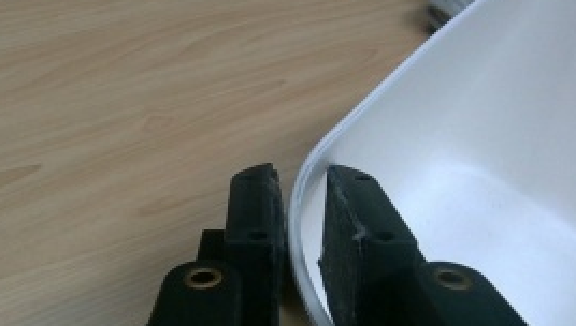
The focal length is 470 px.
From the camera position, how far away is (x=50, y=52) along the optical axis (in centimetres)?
31.2

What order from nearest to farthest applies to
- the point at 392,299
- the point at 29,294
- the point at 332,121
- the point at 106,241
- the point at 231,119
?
1. the point at 392,299
2. the point at 29,294
3. the point at 106,241
4. the point at 231,119
5. the point at 332,121

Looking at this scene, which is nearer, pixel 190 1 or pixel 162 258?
pixel 162 258

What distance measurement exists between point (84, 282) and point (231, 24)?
24.1 centimetres

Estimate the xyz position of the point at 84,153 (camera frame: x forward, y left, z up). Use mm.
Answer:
(264, 118, 6)

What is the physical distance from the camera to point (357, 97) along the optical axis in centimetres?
35.4

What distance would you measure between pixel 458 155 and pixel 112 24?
261mm

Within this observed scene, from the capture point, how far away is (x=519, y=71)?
0.269 m

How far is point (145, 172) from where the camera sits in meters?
0.264

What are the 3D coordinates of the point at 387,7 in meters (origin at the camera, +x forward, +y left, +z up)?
(0.453, -0.092, 0.145)

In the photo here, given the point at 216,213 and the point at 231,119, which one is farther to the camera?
the point at 231,119

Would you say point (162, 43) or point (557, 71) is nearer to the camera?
point (557, 71)

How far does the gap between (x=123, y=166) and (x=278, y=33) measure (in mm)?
184

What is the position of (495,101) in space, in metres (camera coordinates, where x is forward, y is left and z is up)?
(0.278, -0.118, 0.035)

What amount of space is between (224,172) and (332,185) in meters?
0.180

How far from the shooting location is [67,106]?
0.284 meters

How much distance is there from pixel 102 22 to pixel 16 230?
186 mm

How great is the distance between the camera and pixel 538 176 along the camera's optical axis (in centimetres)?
29.2

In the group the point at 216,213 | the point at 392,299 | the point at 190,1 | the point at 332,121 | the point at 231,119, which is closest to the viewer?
the point at 392,299

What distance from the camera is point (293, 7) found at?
41.7 cm

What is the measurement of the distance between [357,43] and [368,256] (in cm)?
34.6

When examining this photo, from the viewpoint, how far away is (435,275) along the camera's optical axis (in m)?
0.074

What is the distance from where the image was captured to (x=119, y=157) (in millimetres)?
267
